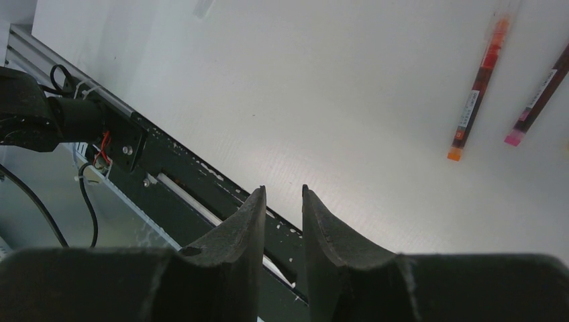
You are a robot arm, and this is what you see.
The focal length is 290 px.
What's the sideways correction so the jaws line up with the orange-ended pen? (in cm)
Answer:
right 17.3
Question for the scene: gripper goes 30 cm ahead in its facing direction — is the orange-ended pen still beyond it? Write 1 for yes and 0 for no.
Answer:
0
